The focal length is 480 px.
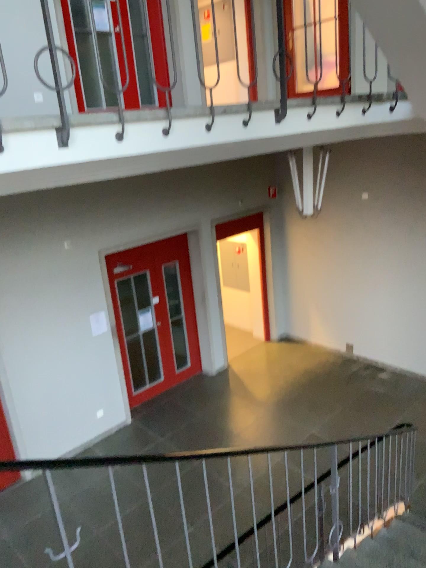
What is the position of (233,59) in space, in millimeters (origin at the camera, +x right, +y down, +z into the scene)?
(116, -1201, 2621)

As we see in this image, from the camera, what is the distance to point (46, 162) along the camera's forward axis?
6.95 ft

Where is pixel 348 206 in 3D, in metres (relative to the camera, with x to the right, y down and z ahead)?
(1.40, -0.73, 4.89)

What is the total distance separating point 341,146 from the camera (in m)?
4.60

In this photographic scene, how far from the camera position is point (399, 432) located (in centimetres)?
405

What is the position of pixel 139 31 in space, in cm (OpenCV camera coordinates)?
(-34, -115, 222)

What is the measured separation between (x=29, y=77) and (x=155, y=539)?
7.91 feet

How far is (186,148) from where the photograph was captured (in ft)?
8.40

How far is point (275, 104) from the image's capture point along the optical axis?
2.95 m

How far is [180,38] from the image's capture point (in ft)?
7.75

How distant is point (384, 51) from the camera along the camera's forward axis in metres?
2.51

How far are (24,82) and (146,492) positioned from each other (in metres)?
1.78

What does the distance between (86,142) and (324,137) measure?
1843mm

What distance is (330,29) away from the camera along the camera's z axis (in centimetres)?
309

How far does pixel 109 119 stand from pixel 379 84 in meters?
2.22

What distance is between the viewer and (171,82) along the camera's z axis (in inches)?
94.8

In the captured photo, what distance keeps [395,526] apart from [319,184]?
3149 mm
